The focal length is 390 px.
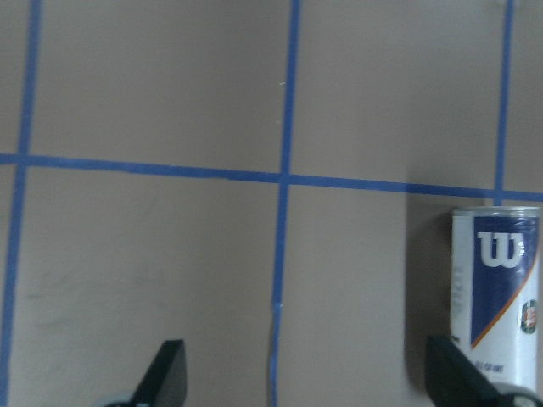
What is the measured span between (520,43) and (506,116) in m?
0.085

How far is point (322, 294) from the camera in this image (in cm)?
39.9

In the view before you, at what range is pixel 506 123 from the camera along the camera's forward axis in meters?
0.435

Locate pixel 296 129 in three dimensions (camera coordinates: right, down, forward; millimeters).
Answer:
(24, -76, 397)

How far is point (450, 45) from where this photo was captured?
1.395 feet

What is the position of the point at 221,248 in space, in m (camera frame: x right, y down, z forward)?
(-0.050, 0.042, 0.383)

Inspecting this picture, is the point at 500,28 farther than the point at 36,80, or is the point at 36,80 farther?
the point at 500,28

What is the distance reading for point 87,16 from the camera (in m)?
0.366

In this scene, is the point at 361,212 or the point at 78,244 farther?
the point at 361,212

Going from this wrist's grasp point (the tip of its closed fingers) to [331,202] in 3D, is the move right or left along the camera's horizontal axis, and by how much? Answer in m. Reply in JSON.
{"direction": "right", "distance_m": 0.048}

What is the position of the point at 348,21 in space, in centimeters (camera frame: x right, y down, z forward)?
(7.8, -19.0, 40.7)

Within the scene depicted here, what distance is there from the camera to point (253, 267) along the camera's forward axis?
0.388 m

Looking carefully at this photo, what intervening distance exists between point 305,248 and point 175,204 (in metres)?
0.135

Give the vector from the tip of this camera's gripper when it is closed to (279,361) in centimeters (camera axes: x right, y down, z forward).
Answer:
(-0.5, 9.8, 23.0)

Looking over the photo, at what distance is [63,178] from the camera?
0.361 m

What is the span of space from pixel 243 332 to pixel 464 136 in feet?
1.023

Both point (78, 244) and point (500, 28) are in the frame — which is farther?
point (500, 28)

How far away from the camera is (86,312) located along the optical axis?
0.362 m

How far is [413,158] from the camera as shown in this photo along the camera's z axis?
1.369 feet

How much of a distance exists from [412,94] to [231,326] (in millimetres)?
304

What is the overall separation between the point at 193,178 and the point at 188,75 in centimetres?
9.9

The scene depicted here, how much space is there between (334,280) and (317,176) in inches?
4.20

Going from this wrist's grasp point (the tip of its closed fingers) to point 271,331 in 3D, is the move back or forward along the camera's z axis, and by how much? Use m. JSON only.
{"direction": "forward", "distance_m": 0.229}

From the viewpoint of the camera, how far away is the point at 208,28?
384 mm

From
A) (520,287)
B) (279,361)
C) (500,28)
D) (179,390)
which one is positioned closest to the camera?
(179,390)

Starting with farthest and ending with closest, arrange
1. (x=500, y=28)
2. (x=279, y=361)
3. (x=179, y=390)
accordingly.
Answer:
1. (x=500, y=28)
2. (x=279, y=361)
3. (x=179, y=390)

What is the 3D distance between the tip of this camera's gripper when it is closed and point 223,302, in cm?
23.3
